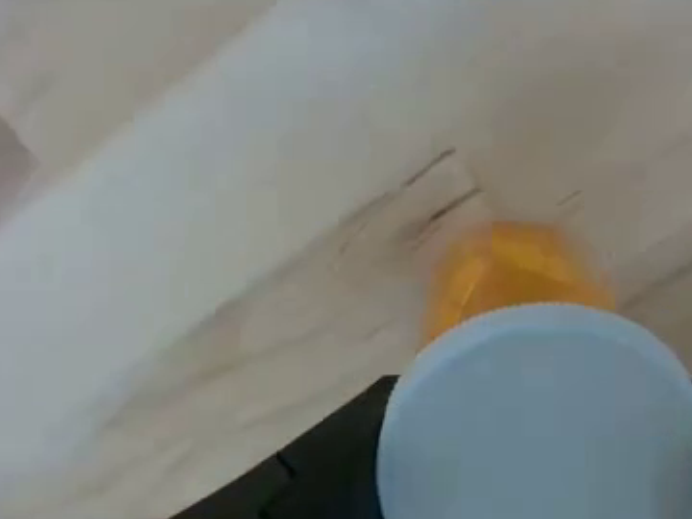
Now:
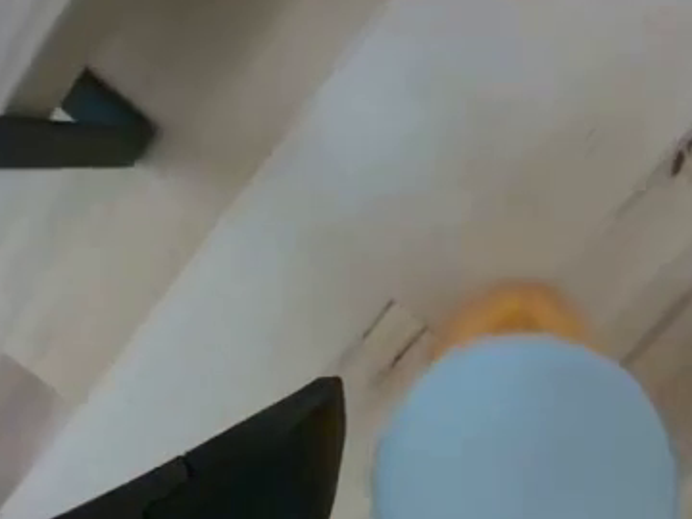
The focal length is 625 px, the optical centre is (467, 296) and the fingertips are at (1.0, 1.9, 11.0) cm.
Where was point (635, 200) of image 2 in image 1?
out of view
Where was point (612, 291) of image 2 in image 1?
[679, 205]
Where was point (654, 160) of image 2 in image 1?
out of view
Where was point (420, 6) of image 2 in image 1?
out of view
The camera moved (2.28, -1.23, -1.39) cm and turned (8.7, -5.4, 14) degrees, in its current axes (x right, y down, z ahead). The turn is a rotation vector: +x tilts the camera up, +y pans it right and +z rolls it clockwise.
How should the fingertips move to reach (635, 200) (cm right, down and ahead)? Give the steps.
In image 1: out of view, so can't triangulate
Depth by eye ≈ 15.1 cm
Right of the camera = (x - centre x) · depth / focal length = (635 - 467) · 15.1 / 625 = 4.1 cm
Down from the camera = (y - centre y) · depth / focal length = (200 - 296) · 15.1 / 625 = -2.3 cm
From the fingertips = (right, down, depth) - fingertips = (4.1, -2.3, 15.1) - (1.0, 1.9, 11.0) = (3.1, -4.2, 4.1) cm
Between the fingers? no
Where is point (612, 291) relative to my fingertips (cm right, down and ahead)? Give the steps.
In image 1: (679, 205)
Lens distortion: small
Without the rotation = (679, 205) rotated by (-8.7, 5.4, -14) degrees = (725, 242)
Shift in x = 725 - 612 = 113 px
Pixels from centre = 725 - 467 = 258 px
Depth = (focal length · move right - pixels from centre · move ahead) / shift = (625 · 2.28 - 258 · (-1.39)) / 113 = (1425 - (-358.62)) / 113 = 1783.62 / 113 = 15.8 cm
Right of the camera = (x - centre x) · depth / focal length = (612 - 467) · 15.8 / 625 = 3.7 cm
Down from the camera = (y - centre y) · depth / focal length = (291 - 296) · 15.8 / 625 = -0.1 cm
From the fingertips = (right, down, depth) - fingertips = (3.7, -0.1, 15.8) - (1.0, 1.9, 11.0) = (2.7, -2.0, 4.8) cm
Between the fingers? no
